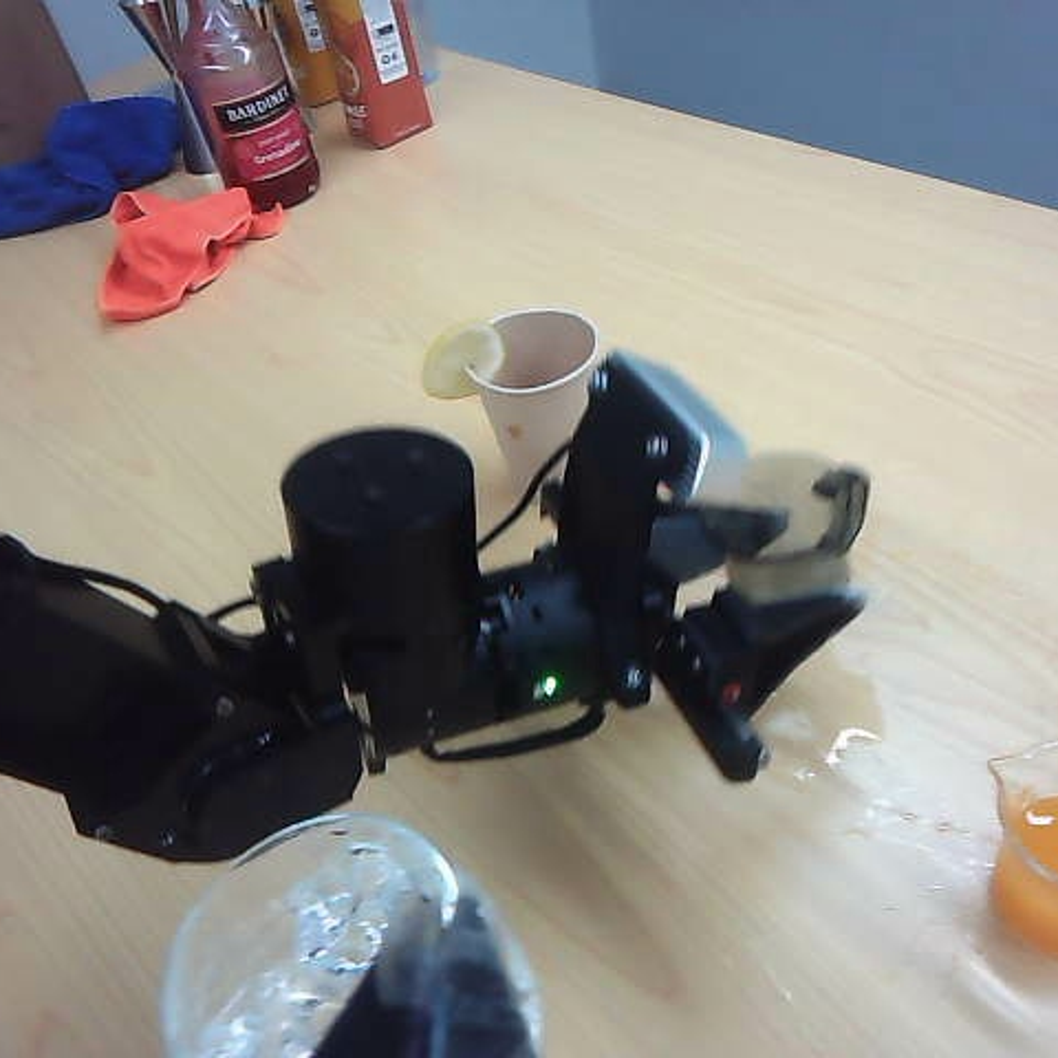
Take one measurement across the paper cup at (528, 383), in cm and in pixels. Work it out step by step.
Real size: about 8.4 cm
Edge pixels: (500, 447), (563, 308)
Size in the image = sqrt((563 - 500)^2 + (447 - 308)^2) = 153 px
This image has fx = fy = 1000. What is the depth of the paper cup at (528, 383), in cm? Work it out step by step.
Depth = focal length * real size / size in the image = 1000 * 8.4 / 153 = 54.9 cm
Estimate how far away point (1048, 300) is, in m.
0.63
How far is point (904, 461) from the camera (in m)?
0.56
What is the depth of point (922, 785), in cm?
42.1
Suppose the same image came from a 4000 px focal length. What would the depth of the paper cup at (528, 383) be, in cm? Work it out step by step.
Depth = focal length * real size / size in the image = 4000 * 8.4 / 153 = 219.6 cm
